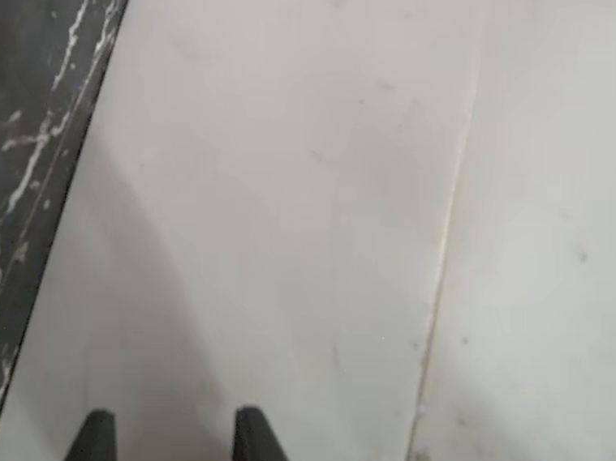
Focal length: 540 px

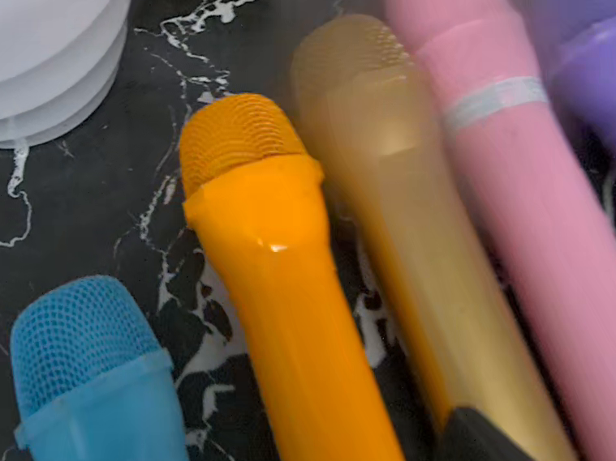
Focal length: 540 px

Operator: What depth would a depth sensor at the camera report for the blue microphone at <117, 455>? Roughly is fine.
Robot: It's roughly 150 mm from the lens.
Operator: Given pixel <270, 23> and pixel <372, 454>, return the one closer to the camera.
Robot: Pixel <372, 454> is nearer.
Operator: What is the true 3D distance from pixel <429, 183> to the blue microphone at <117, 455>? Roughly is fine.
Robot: 124 mm or so.
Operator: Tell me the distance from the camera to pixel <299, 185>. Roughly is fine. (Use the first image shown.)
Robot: Roughly 112 mm.
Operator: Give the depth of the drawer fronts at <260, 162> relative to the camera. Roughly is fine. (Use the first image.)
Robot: Estimated at 112 mm.
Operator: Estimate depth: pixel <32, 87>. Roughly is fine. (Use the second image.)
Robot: The camera is 161 mm from pixel <32, 87>.
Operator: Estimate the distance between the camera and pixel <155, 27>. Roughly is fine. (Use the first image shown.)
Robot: Pixel <155, 27> sits about 114 mm away.
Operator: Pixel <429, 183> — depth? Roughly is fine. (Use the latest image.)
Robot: The camera is 195 mm from pixel <429, 183>.
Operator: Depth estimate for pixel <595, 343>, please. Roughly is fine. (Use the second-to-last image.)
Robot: Estimated at 110 mm.
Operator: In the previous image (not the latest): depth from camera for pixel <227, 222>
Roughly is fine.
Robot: Its depth is about 111 mm.
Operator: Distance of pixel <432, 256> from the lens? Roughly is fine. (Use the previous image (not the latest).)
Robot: Pixel <432, 256> sits about 111 mm away.
